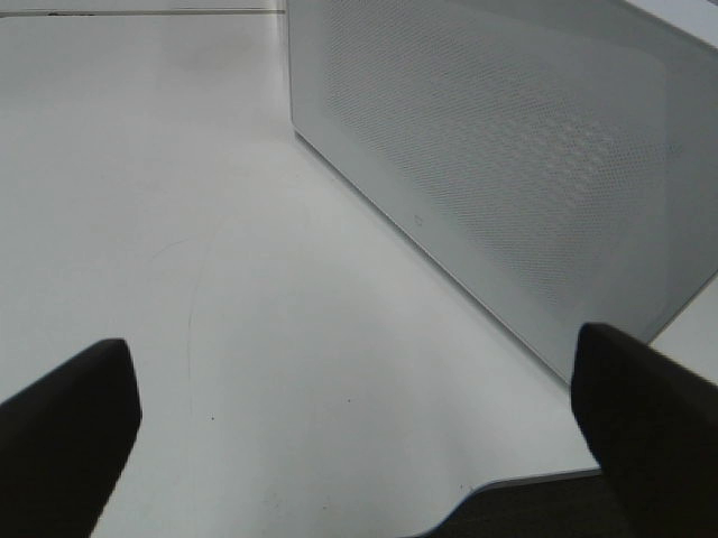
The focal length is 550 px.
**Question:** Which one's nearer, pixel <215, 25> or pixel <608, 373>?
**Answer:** pixel <608, 373>

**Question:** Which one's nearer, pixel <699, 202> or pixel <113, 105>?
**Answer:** pixel <699, 202>

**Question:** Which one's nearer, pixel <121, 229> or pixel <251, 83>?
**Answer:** pixel <121, 229>

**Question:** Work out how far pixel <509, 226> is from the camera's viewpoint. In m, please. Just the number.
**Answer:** 0.359

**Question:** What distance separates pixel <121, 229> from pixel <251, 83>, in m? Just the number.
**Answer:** 0.233

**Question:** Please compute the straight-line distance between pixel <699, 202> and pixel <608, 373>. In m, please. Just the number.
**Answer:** 0.181

